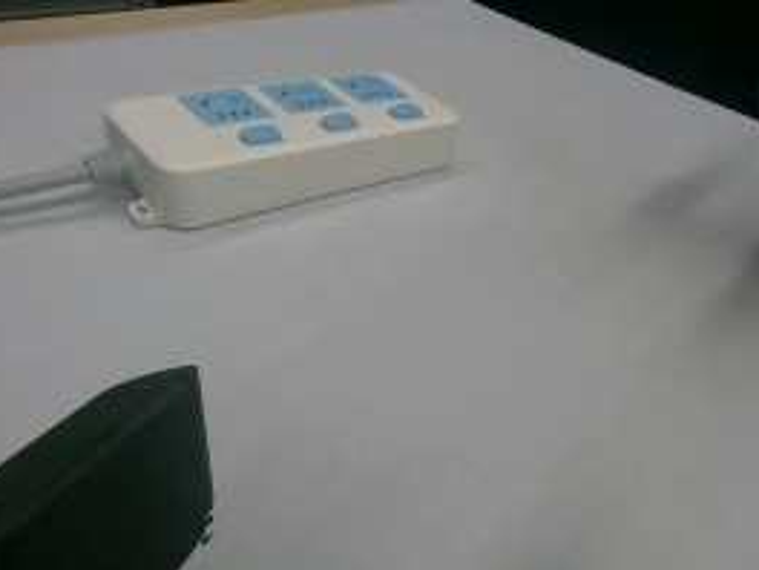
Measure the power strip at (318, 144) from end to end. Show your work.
Real span ≈ 16.3 cm
Endpoints: (133, 166), (459, 129)
Span in pixels = √((459 - 133)² + (166 - 129)²) = 328 px
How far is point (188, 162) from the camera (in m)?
0.251
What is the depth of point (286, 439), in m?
0.198
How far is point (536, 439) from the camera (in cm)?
22.0
